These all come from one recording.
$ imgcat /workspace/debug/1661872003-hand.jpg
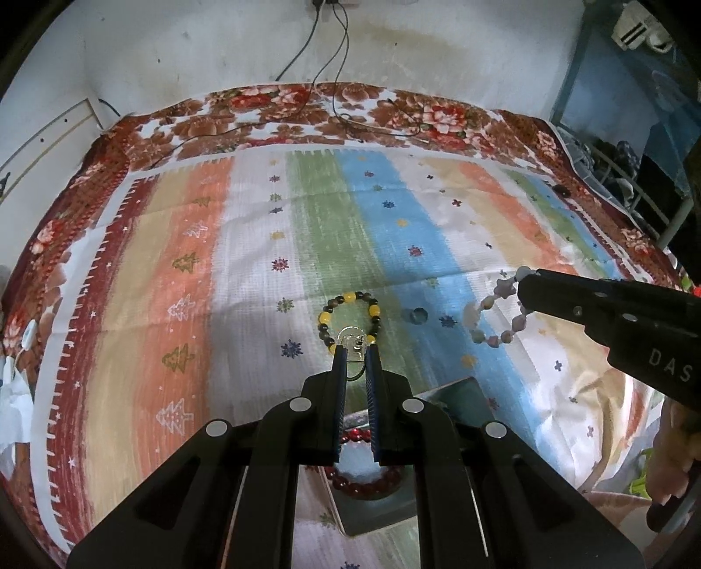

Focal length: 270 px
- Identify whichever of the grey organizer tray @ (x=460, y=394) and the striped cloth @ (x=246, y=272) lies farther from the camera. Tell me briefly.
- The striped cloth is farther.
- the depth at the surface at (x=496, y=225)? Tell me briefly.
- 46.4 centimetres, roughly.
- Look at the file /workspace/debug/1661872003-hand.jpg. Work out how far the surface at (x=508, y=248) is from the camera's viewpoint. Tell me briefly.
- About 42.9 centimetres.
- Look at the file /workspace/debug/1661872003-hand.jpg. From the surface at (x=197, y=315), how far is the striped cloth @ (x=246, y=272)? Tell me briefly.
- Just about 8.4 centimetres.
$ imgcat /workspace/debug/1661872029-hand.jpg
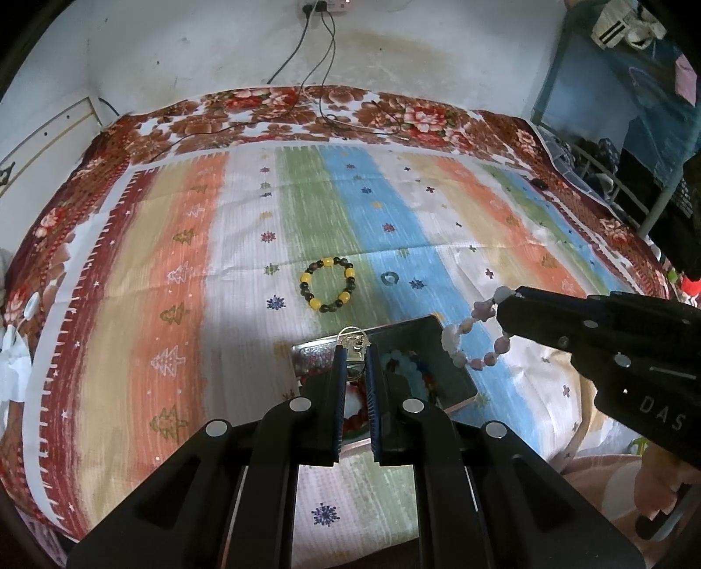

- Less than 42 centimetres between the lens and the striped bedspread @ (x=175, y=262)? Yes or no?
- yes
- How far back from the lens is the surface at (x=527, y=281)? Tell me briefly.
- Around 41.1 centimetres.
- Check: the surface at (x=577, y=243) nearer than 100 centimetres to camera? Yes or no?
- yes
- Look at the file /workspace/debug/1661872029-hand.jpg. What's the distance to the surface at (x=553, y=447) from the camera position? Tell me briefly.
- Looks like 22.0 centimetres.
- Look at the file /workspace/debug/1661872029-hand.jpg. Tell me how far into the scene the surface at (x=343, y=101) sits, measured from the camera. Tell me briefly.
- It's about 80.9 centimetres away.
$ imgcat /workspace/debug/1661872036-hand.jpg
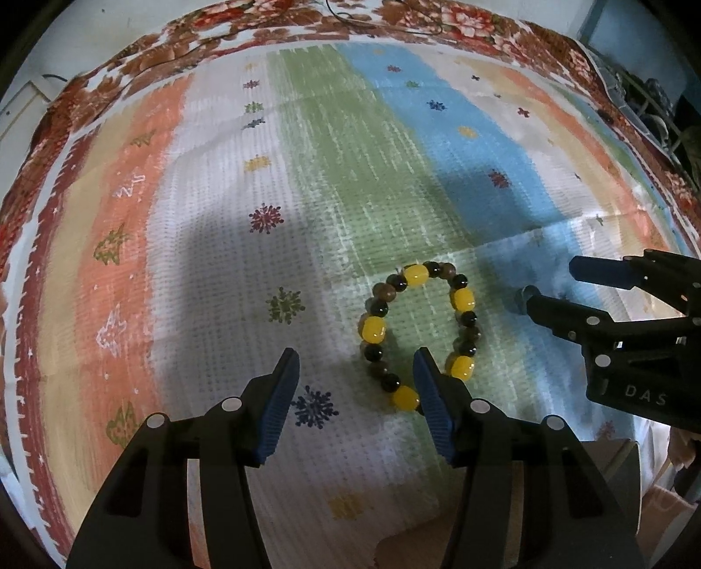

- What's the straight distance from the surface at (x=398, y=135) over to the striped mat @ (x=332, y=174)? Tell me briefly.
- Roughly 7.7 centimetres in a straight line.
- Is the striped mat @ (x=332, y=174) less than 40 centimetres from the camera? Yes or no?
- yes
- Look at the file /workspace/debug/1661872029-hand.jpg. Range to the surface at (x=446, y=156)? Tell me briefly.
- I'd say 72.8 centimetres.
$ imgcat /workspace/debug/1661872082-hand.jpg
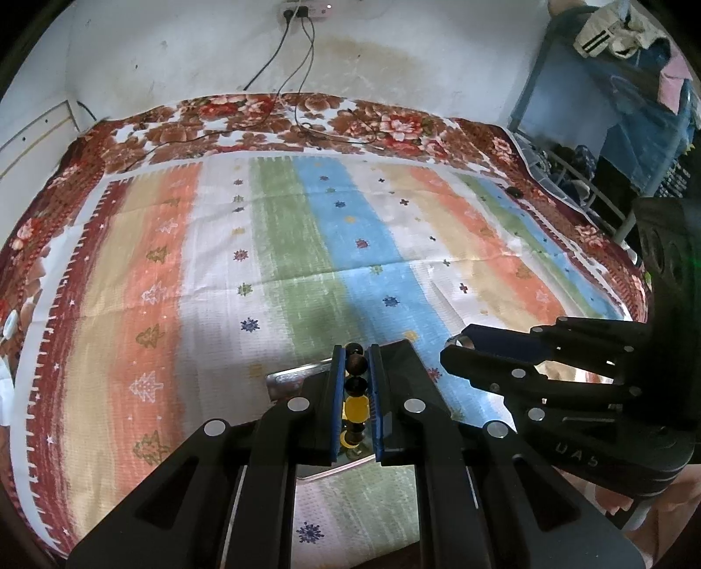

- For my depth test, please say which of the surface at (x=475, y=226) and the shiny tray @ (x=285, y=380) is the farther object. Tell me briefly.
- The surface at (x=475, y=226), I'd say.
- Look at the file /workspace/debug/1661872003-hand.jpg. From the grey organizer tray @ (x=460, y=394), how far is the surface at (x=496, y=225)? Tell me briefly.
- Somewhere around 38.1 centimetres.
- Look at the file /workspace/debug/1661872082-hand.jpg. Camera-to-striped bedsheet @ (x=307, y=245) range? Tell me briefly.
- Roughly 40.8 centimetres.
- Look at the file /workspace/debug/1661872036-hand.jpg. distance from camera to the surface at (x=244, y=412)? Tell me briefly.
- Estimated at 7.2 centimetres.
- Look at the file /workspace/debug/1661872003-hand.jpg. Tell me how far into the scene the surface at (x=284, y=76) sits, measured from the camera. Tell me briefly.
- The depth is 72.4 centimetres.
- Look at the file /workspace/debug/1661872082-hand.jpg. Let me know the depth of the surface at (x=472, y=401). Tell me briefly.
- About 28.5 centimetres from the camera.
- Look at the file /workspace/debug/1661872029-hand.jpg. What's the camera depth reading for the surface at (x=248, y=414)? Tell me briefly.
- It's roughly 22.0 centimetres from the lens.
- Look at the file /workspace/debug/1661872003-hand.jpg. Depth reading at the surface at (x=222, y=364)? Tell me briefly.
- About 24.7 centimetres from the camera.
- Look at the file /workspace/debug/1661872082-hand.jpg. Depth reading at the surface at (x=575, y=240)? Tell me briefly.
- 72.6 centimetres.
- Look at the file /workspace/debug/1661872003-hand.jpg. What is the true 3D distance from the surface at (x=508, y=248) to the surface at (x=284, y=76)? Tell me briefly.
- About 92.4 centimetres apart.
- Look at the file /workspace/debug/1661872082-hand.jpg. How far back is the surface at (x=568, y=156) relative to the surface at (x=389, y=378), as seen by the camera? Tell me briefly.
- Around 108.1 centimetres deeper.
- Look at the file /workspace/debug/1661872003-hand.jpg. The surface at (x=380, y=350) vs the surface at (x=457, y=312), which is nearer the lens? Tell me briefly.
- That's the surface at (x=380, y=350).
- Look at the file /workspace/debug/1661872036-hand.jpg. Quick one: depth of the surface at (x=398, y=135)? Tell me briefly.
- 20.6 centimetres.
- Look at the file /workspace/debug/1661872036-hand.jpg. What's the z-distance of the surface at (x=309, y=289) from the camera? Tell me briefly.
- 15.1 centimetres from the camera.
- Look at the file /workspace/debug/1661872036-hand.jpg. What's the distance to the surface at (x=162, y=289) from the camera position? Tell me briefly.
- 14.1 centimetres.
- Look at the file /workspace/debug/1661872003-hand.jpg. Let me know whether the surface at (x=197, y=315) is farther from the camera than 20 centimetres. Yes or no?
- yes
